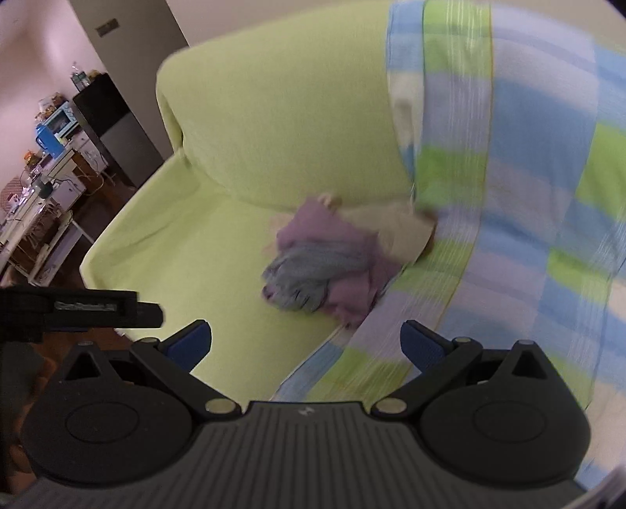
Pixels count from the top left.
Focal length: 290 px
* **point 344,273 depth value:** 57.9 cm
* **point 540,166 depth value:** 32.9 cm
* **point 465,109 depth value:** 35.2 cm
